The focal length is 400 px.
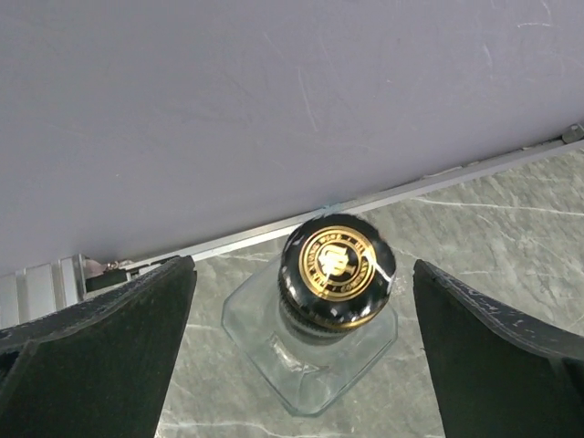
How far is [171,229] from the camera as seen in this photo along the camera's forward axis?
380 mm

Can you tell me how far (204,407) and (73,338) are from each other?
0.948ft

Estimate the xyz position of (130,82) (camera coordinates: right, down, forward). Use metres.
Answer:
(-0.082, -0.070, 0.208)

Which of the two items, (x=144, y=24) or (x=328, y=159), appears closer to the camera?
(x=144, y=24)

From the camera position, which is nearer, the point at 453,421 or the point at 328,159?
the point at 453,421

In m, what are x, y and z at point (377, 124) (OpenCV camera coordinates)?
(0.070, -0.077, 0.319)

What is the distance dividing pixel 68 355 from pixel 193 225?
318 millimetres

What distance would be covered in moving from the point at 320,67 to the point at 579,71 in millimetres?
278

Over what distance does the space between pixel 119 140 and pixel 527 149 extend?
0.46 meters

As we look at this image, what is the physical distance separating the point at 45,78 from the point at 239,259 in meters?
0.23

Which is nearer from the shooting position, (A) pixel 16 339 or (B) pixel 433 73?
(A) pixel 16 339

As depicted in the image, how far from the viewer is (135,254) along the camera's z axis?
0.41 meters

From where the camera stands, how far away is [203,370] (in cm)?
34.5

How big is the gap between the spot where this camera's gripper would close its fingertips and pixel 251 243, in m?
0.25

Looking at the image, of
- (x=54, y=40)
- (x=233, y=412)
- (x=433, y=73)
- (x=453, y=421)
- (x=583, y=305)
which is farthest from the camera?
(x=583, y=305)

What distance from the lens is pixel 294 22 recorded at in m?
0.20

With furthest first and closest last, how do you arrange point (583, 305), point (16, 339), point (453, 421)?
point (583, 305) > point (453, 421) > point (16, 339)

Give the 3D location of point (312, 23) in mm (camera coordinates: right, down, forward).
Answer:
(11, -103, 206)

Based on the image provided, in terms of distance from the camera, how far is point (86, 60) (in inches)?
7.39

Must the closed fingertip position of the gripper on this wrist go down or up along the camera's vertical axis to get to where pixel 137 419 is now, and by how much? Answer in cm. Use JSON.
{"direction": "down", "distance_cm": 3.5}

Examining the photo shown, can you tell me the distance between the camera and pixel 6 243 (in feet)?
1.03

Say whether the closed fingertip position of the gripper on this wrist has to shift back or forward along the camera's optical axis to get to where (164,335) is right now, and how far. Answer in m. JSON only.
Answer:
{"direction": "back", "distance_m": 0.025}

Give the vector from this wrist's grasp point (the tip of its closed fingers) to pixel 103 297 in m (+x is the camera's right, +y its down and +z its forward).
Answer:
(-0.053, 0.002, -0.045)

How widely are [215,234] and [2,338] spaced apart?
349mm

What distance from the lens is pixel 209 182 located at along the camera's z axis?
32.4 cm

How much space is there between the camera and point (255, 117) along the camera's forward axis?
10.40 inches

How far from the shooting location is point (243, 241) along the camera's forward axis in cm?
40.4
